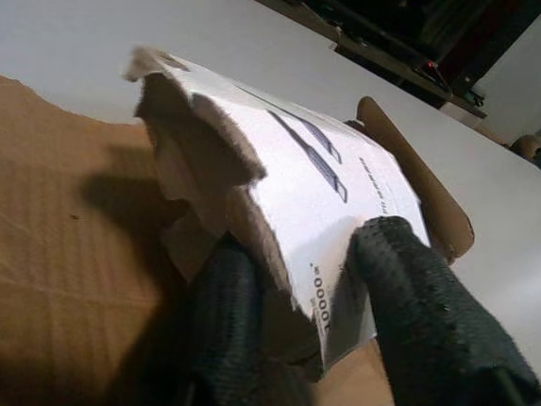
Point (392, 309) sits 6.9 centimetres from the camera.
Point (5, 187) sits 10.8 centimetres from the camera.
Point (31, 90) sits 15.2 centimetres from the camera.
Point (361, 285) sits 9.7 centimetres from the camera.
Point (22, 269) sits 9.3 centimetres from the camera.
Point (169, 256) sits 11.6 centimetres from the camera.
